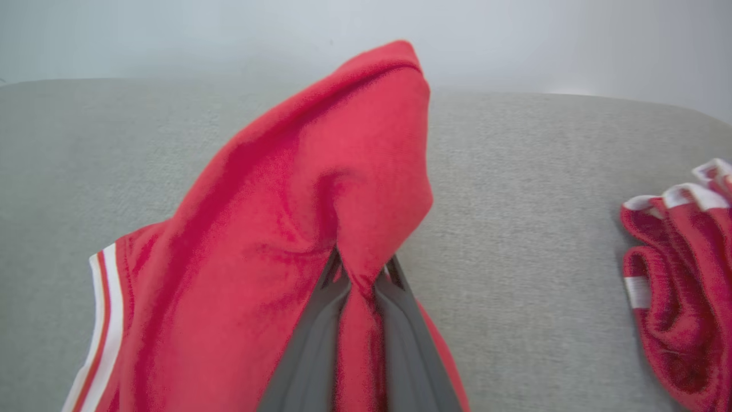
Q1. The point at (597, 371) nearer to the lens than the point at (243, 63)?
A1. yes

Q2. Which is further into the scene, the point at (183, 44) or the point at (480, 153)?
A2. point at (183, 44)

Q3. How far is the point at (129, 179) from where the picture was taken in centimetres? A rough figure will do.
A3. 24

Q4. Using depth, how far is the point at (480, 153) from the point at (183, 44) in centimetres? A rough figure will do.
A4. 66

